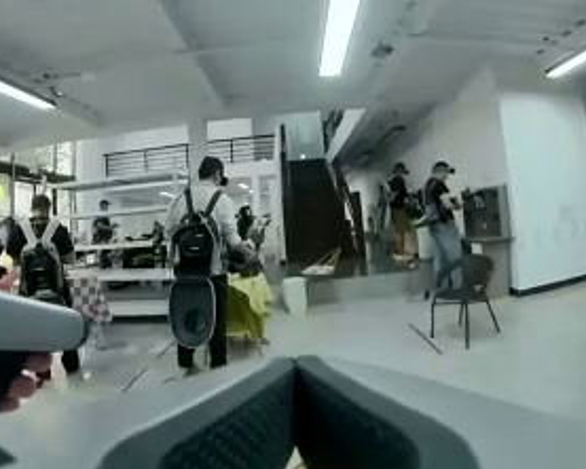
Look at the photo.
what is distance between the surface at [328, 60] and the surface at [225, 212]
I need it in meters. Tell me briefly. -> That's roughly 1.54 metres.
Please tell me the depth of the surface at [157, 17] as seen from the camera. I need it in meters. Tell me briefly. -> The depth is 1.99 metres.
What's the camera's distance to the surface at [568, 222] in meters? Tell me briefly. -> Looks like 3.09 metres.
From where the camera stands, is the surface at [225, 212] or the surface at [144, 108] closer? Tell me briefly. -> The surface at [225, 212], it seems.
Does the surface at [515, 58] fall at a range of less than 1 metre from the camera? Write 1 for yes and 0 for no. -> 0
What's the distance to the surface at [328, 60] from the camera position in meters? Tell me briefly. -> 2.43 metres or so.
